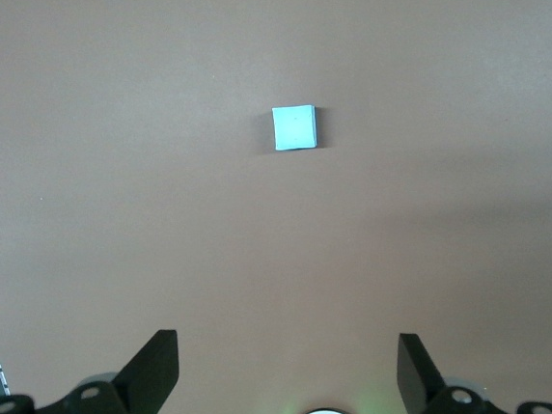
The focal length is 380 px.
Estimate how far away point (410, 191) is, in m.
0.617
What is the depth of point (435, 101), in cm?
58.1
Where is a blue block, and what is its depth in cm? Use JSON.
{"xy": [294, 122], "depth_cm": 54.7}
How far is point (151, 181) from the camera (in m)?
0.641
